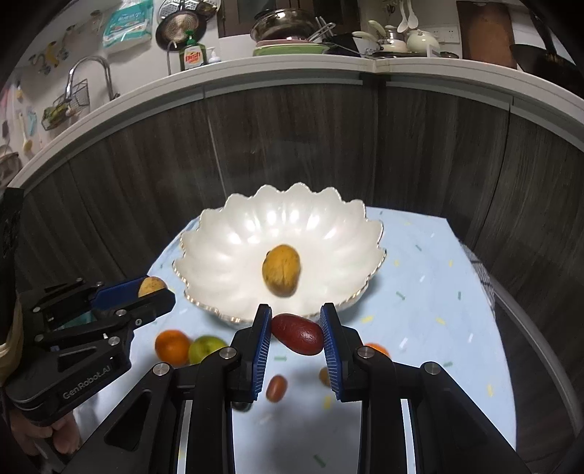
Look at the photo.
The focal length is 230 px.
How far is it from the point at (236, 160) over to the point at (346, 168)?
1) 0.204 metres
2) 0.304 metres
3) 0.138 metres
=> 2
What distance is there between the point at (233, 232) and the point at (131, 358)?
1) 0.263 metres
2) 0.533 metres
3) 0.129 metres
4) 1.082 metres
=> 1
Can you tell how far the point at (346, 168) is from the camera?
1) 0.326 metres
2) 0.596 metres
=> 2
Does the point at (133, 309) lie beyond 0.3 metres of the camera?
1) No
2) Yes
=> 1
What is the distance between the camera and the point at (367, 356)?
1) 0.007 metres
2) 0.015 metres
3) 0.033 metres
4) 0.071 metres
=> 4
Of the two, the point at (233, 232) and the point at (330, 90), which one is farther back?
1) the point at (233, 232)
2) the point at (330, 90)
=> 2
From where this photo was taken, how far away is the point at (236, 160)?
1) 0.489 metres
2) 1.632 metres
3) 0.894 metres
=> 1
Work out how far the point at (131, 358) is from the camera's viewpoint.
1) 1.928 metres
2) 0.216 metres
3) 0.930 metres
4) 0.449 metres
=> 2
